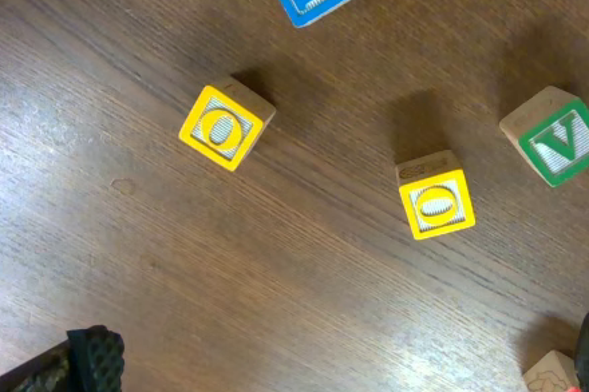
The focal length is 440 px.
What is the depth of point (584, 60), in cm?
20.2
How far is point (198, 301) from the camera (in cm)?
27.6
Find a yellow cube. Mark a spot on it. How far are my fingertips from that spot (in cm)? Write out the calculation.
Where the fingertips would meet: at (330, 348), depth ≈ 9.5 cm
Yellow cube: at (232, 114), depth ≈ 19.4 cm
Forward = object depth - fingertip depth = 19.4 - 9.5 = 9.9 cm
Right of the fingertips ≈ -4.5 cm
Down from the fingertips ≈ -7.0 cm
Distance = sqrt(forward^2 + right^2 + down^2) = sqrt(9.9^2 + (-4.5)^2 + (-7.0)^2) = 12.9 cm
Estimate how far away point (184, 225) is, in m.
0.254
